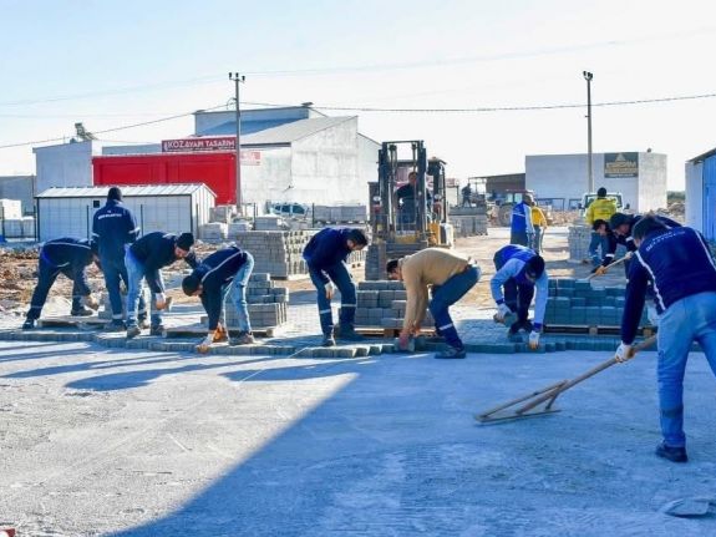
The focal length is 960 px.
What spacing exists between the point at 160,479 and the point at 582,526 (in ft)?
9.21

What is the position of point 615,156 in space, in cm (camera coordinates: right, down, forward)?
(2072, -901, 7739)

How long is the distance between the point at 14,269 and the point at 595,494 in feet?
75.3

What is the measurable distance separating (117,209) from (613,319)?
6.78 metres

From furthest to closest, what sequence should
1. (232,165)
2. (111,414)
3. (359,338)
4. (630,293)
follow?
1. (232,165)
2. (359,338)
3. (111,414)
4. (630,293)

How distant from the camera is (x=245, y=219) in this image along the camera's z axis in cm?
4143

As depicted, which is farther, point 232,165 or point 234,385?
point 232,165

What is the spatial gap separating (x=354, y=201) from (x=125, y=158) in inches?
677

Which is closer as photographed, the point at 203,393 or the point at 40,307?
the point at 203,393

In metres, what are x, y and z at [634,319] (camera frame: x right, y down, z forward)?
(2.02, 0.37, 7.04)

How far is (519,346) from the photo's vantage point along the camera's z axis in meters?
11.6

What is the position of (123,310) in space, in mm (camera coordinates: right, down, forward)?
(-3413, 617, 14029)

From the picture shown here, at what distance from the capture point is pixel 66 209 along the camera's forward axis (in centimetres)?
3830

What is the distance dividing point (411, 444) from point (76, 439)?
2676mm

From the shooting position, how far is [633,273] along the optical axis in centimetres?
700

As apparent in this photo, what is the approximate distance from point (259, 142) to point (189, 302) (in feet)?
149

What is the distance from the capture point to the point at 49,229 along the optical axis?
127ft

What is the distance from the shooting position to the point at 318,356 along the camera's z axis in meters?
11.4

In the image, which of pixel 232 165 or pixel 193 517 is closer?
pixel 193 517

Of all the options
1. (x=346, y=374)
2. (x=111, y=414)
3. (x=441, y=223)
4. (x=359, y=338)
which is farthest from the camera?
(x=441, y=223)

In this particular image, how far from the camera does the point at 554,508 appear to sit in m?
5.63

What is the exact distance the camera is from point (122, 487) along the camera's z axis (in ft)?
20.6

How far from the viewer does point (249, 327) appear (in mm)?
12194
